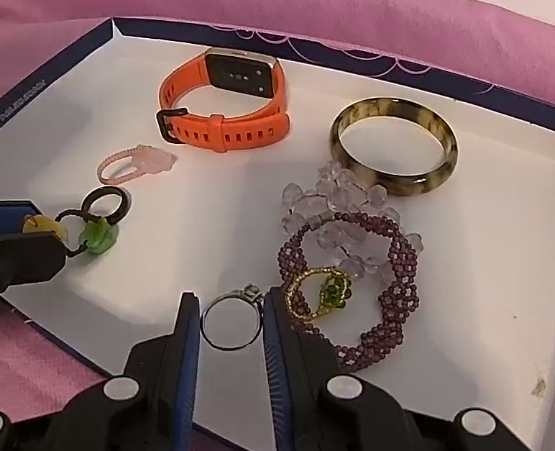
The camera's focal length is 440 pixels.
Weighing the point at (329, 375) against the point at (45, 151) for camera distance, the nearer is the point at (329, 375).
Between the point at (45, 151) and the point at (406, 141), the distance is 0.190 m.
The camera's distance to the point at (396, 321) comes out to 0.146 m.
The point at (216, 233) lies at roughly 0.178 m from the camera.
